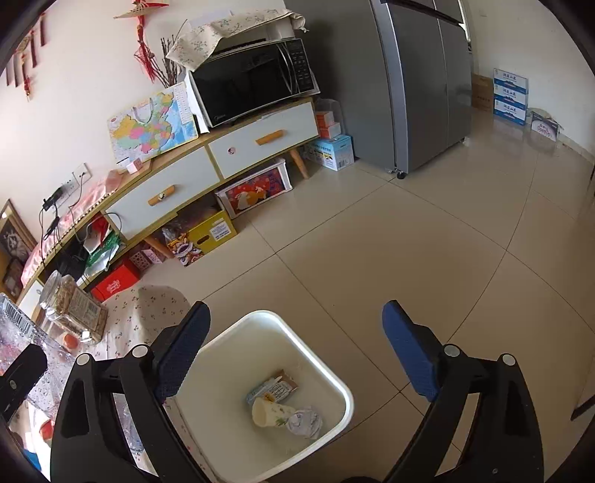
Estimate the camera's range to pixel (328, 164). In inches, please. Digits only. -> 44.2
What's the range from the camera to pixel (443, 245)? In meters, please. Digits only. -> 0.642
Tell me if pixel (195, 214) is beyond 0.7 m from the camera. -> yep
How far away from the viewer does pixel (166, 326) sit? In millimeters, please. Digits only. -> 402
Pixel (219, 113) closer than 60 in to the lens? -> yep
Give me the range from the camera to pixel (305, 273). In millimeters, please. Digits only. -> 714
